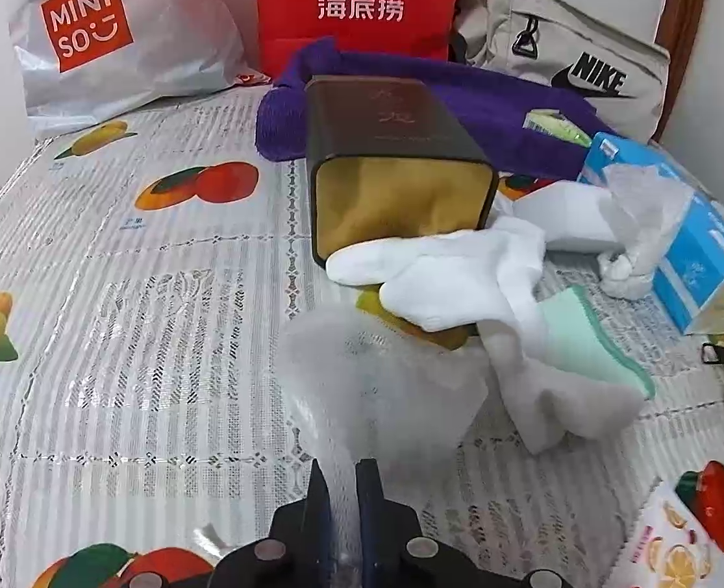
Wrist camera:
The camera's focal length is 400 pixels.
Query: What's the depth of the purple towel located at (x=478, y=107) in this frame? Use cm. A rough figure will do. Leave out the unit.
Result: 39
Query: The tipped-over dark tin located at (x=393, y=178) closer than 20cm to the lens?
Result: yes
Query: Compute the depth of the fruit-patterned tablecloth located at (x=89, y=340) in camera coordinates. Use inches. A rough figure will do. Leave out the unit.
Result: 6
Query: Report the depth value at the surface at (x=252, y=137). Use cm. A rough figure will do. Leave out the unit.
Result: 29
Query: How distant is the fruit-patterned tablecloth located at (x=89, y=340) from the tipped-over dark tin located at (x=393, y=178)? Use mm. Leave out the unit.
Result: 153
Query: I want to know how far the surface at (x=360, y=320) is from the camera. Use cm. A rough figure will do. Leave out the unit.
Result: 16
